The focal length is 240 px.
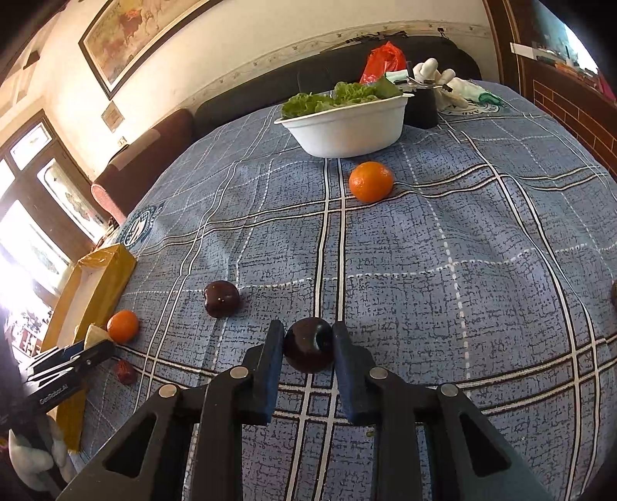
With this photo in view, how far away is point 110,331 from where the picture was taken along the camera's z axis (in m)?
0.167

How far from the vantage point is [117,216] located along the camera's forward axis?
42.80 inches

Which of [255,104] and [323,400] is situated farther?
[255,104]

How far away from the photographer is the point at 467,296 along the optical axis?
107mm

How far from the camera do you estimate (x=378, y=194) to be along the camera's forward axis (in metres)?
0.170

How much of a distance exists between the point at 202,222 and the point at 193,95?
1823 millimetres

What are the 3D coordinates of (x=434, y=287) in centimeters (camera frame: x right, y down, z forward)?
(7.3, 1.2, 12.0)

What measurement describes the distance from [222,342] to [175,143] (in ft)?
5.682

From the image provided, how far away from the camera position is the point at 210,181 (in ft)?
1.124

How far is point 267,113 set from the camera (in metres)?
0.479

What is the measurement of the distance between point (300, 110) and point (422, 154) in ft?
0.425

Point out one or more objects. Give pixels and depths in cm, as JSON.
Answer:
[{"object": "orange", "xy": [371, 182], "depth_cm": 16.6}, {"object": "dark cup", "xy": [421, 108], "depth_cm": 20.9}, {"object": "blue plaid tablecloth", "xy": [462, 269], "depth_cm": 11.6}, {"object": "dark plum", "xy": [308, 350], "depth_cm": 10.6}, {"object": "small reddish fruit", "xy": [126, 372], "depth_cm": 15.0}]

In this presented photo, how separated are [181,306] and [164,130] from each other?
1.675 meters

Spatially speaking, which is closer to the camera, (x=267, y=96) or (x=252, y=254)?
(x=252, y=254)

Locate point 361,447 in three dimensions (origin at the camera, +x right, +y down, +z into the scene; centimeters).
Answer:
(2.7, 8.6, 8.5)

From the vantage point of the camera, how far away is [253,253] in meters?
0.191

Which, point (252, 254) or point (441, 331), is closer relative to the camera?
point (441, 331)

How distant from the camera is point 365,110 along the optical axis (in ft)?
0.511
